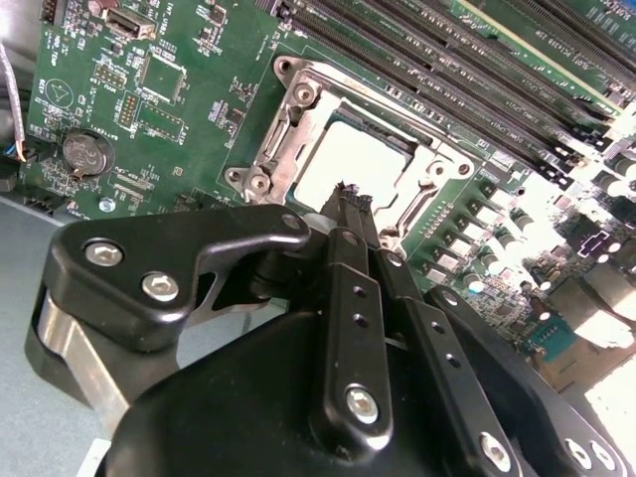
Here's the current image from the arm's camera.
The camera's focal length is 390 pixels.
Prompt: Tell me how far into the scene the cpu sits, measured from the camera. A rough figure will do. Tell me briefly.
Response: Around 18 centimetres.

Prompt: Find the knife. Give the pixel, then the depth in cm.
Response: I can't tell, because I don't see any knife.

